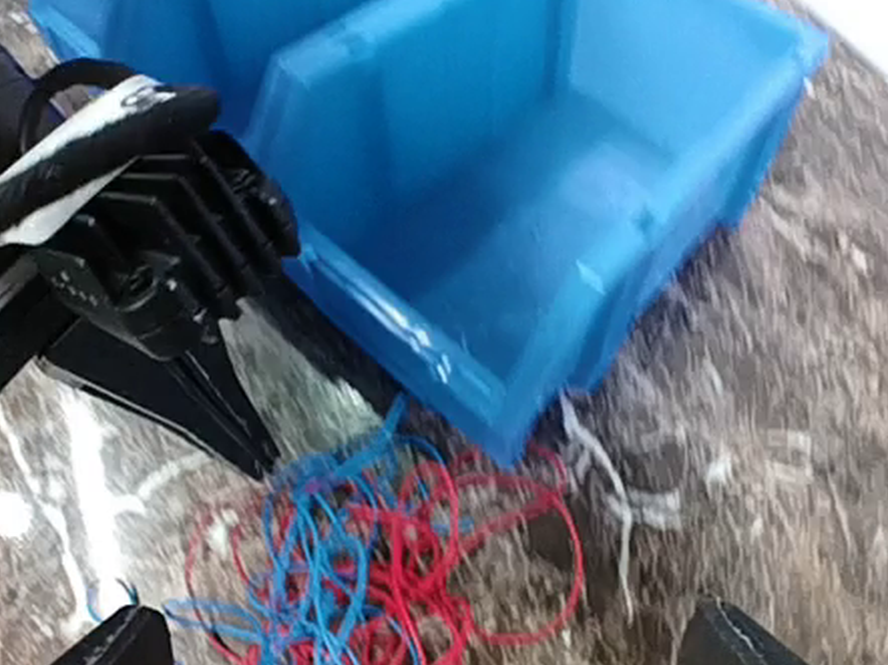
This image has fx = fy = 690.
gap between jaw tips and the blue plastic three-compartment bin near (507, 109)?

0.330 meters

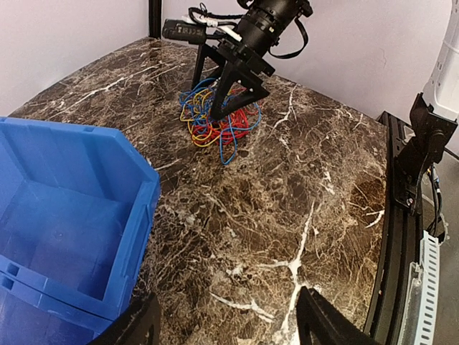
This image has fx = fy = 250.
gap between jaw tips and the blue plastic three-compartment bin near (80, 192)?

0.266 meters

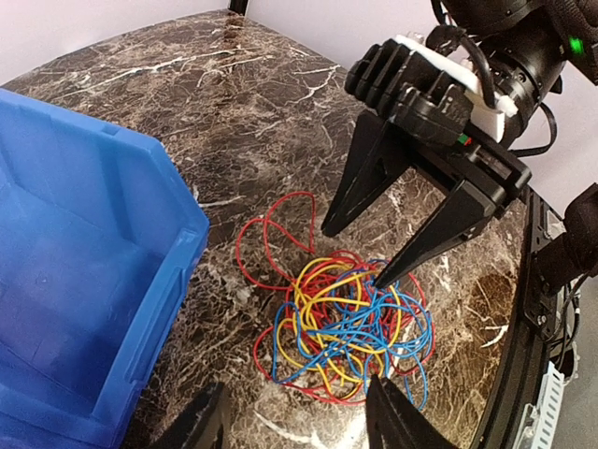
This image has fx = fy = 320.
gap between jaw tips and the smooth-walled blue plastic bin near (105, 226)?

0.210 meters

